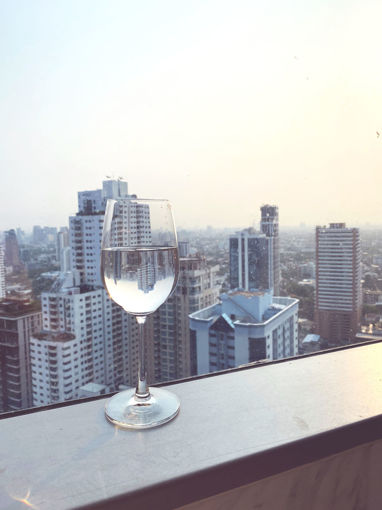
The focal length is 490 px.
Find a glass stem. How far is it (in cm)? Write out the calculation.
Location: (142, 362)
Edge pixels: (141, 315), (142, 400)
Size in the image = √((142 − 141)² + (400 − 315)²) = 85 px
Real size ≈ 8.2 cm
Depth = focal length × real size ÷ size in the image = 490 × 8.2 ÷ 85 = 47.3 cm
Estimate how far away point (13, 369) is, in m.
0.683
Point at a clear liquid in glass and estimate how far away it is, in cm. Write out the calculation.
Location: (139, 276)
Edge pixels: (103, 277), (178, 274)
Size in the image = √((178 − 103)² + (277 − 274)²) = 75 px
Real size ≈ 6.9 cm
Depth = focal length × real size ÷ size in the image = 490 × 6.9 ÷ 75 = 45.1 cm
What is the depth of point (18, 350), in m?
0.694
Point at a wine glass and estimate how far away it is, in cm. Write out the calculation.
Location: (139, 292)
Edge pixels: (137, 200), (141, 427)
Size in the image = √((141 − 137)² + (427 − 200)²) = 227 px
Real size ≈ 21.1 cm
Depth = focal length × real size ÷ size in the image = 490 × 21.1 ÷ 227 = 45.5 cm
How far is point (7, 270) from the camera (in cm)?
69.3
